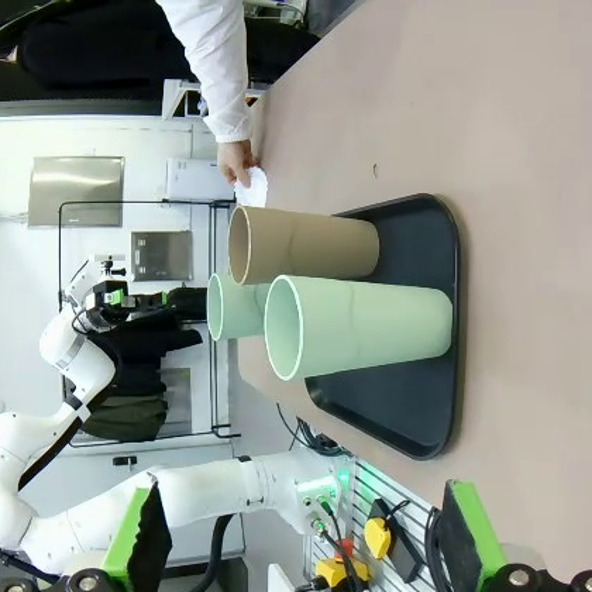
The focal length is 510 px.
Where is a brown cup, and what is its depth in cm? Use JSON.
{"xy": [274, 243], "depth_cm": 50.8}
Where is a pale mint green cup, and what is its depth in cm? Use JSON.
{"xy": [323, 324], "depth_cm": 39.1}
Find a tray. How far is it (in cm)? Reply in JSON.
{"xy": [402, 405], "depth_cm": 54.4}
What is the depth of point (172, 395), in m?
4.331
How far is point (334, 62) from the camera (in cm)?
63.3
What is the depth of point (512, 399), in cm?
39.0
